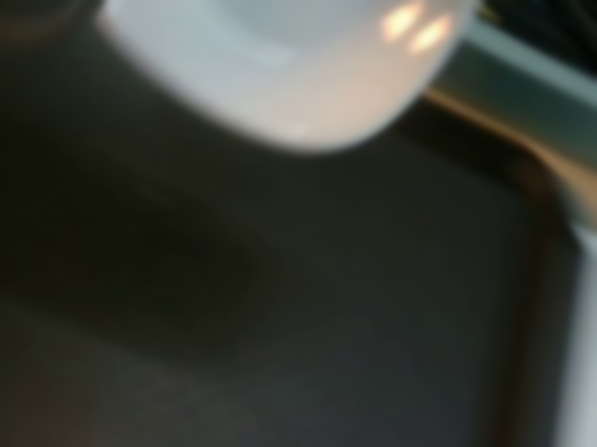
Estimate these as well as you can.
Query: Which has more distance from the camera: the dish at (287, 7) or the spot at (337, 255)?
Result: spot at (337, 255)
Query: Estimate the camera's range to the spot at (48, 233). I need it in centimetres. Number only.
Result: 45.1
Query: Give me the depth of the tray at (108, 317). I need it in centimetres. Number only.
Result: 44.0
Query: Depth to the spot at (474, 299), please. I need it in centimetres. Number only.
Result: 48.9
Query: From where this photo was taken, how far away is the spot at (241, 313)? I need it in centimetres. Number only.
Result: 45.6
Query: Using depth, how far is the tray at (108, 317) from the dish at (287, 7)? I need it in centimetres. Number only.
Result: 18.8
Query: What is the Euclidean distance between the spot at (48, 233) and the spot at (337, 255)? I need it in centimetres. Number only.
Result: 15.4
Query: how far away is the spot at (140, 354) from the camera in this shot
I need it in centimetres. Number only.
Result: 43.5
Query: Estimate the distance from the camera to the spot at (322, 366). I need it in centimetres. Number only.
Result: 45.2
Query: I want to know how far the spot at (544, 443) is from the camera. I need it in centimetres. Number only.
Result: 43.8
